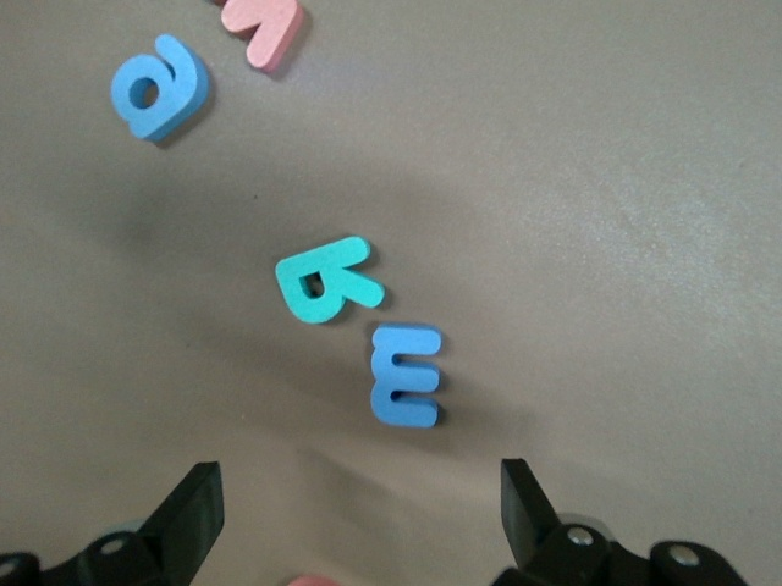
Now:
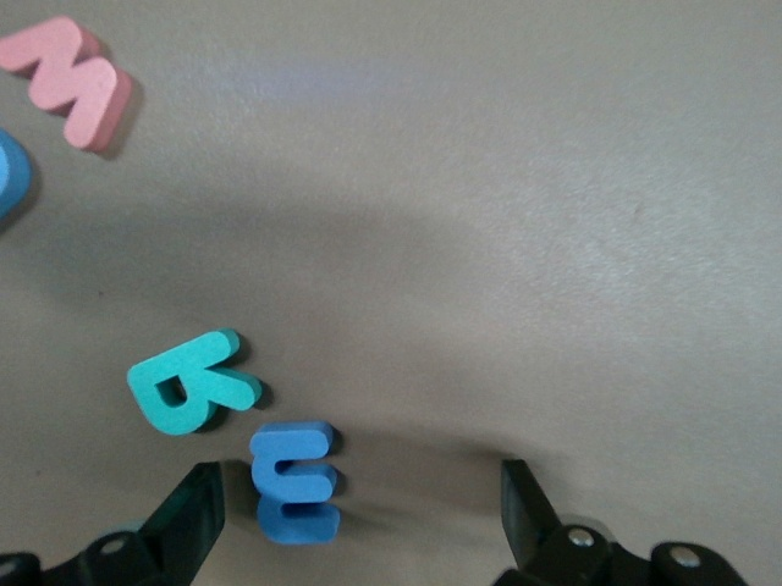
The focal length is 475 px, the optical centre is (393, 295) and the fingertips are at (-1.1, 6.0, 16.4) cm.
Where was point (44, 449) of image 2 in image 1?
[195, 326]
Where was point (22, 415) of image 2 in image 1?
[180, 295]
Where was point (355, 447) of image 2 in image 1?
[457, 350]
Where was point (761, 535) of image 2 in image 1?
out of view
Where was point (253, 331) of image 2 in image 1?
[381, 242]
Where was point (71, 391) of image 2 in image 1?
[223, 278]
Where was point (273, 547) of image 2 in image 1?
[380, 424]
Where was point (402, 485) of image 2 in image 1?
[494, 387]
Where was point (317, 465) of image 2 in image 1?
[426, 362]
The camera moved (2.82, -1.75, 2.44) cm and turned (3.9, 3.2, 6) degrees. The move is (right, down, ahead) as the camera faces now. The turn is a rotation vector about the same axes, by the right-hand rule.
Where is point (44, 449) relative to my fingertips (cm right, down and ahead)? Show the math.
Same point in image 1: (195, 326)
Lens distortion: small
Corrected for the turn = (195, 326) rotated by (-3.9, -3.2, -6) degrees = (168, 383)
Disparity in x = 168 - 44 = 124 px
Pixels from centre = 168 - 393 = -225 px
Depth = (focal length × move right - pixels from centre × move ahead) / disparity = (475 × 2.82 - (-225) × 2.44) / 124 = (1339.5 - (-549)) / 124 = 1888.5 / 124 = 15.2 cm
Right of the camera ≈ -11.3 cm
Down from the camera ≈ 5.0 cm
Offset = (right, down, depth) - fingertips = (-11.3, 5.0, 15.2) - (-1.1, 6.0, 16.4) = (-10.2, -1.0, -1.2) cm
If I closed now, would that point be between the fingertips? no
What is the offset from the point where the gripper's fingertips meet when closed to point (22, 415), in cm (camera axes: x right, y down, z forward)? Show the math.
Same point in image 1: (180, 295)
Lens distortion: small
Corrected for the turn = (180, 295) rotated by (-3.9, -3.2, -6) degrees = (149, 352)
Disparity in x = 149 - 22 = 127 px
Pixels from centre = 149 - 393 = -244 px
Depth = (focal length × move right - pixels from centre × move ahead) / disparity = (475 × 2.82 - (-244) × 2.44) / 127 = (1339.5 - (-595.36)) / 127 = 1934.86 / 127 = 15.2 cm
Right of the camera ≈ -12.0 cm
Down from the camera ≈ 3.9 cm
Offset = (right, down, depth) - fingertips = (-12.0, 3.9, 15.2) - (-1.1, 6.0, 16.4) = (-10.9, -2.1, -1.2) cm
If I closed now, would that point be between the fingertips? no
